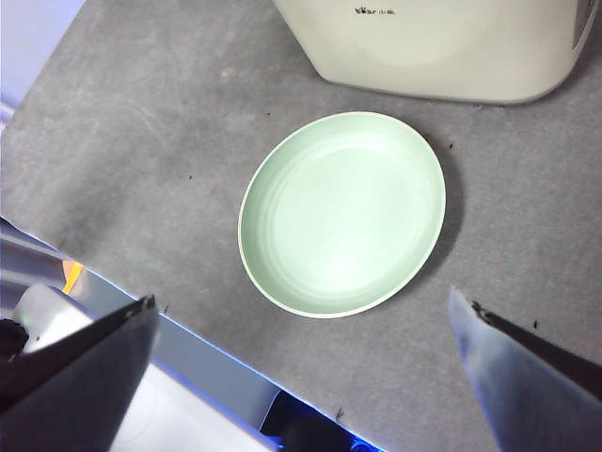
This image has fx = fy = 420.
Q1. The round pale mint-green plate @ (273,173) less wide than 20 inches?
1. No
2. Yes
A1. 2. Yes

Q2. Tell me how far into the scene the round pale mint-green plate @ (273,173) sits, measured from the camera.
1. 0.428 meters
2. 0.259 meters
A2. 1. 0.428 meters

